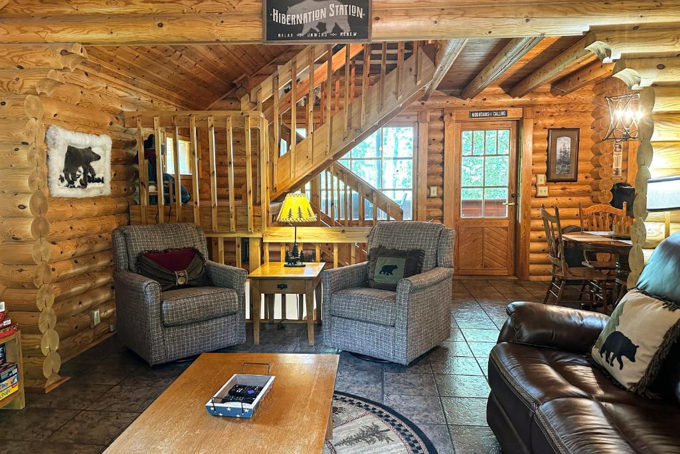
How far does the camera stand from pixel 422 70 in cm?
442

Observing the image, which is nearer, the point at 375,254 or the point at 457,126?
the point at 375,254

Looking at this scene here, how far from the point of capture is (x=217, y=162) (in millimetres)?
6195

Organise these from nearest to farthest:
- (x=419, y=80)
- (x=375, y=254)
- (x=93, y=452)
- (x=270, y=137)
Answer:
(x=93, y=452) → (x=375, y=254) → (x=419, y=80) → (x=270, y=137)

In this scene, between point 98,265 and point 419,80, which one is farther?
point 419,80

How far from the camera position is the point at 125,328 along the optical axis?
3.22 metres

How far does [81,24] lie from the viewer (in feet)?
8.94

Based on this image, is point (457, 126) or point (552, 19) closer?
point (552, 19)

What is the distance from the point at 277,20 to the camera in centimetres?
273

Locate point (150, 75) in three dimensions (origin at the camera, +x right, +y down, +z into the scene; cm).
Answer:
(-186, -149, 425)

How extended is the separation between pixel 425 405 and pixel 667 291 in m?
1.35

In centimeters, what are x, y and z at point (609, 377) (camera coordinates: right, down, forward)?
(112, 62, 179)

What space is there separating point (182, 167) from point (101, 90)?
2.20m

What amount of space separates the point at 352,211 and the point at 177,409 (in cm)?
465

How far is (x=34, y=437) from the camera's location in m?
2.22

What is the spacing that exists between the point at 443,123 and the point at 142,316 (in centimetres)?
458

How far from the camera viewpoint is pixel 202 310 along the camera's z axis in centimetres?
308

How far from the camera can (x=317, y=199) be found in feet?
20.0

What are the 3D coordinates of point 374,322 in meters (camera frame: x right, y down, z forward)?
(0.24, 0.67, 3.05)

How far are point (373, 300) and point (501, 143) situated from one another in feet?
12.8

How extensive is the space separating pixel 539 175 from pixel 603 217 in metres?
0.95

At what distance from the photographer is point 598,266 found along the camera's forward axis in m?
4.20

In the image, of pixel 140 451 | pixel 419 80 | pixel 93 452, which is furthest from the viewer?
pixel 419 80
